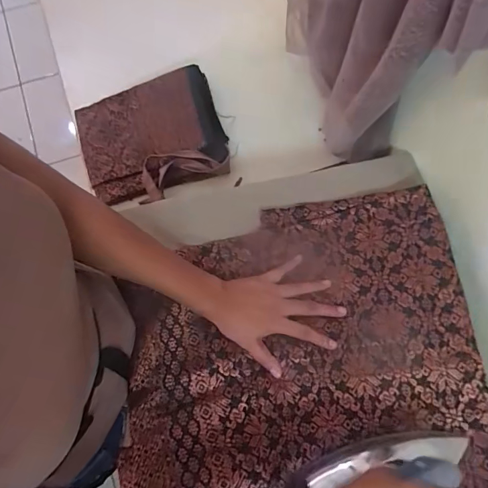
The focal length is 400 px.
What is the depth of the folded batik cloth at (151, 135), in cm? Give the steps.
Edges: (85, 166), (218, 117)
Physical size ≈ 26.2 cm
Size in pixels = √((218 - 85)² + (166 - 117)²) = 142 px
Depth = focal length × physical size / size in pixels = 400 × 26.2 / 142 = 73.8 cm
